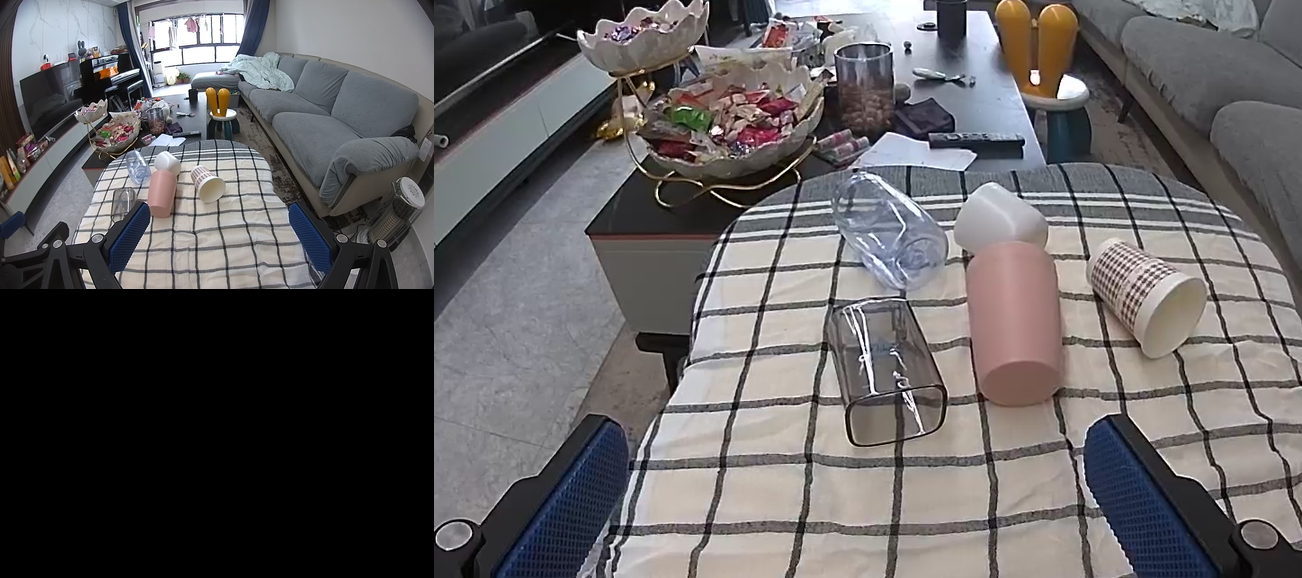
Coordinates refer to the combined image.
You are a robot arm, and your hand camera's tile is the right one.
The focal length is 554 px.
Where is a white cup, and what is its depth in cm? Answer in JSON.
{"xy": [999, 216], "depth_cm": 46.2}
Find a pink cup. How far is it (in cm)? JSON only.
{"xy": [1012, 329], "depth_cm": 36.2}
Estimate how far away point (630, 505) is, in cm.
33.0
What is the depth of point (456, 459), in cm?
89.5
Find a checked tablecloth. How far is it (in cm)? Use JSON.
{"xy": [907, 568], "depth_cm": 29.0}
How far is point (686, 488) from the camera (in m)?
0.341
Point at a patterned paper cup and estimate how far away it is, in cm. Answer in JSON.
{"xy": [1147, 297], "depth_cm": 37.1}
